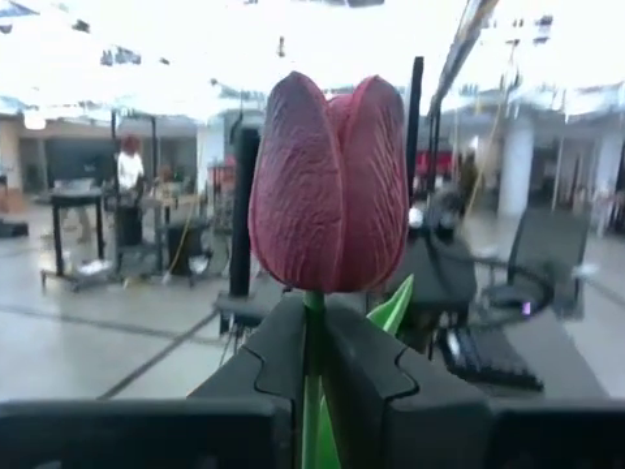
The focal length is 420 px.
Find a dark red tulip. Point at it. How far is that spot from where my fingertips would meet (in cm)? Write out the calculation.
Where the fingertips would meet: pixel (312, 312), depth ≈ 11.0 cm
Dark red tulip: pixel (328, 206), depth ≈ 8.4 cm
Ahead = object depth - fingertip depth = 8.4 - 11.0 = -2.6 cm
Right of the fingertips ≈ 0.1 cm
Down from the fingertips ≈ -2.5 cm
Distance = √(ahead² + right² + down²) = √((-2.6)² + 0.1² + (-2.5)²) = 3.6 cm
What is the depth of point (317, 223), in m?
0.085
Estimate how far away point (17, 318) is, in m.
3.334
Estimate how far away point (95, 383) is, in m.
2.450
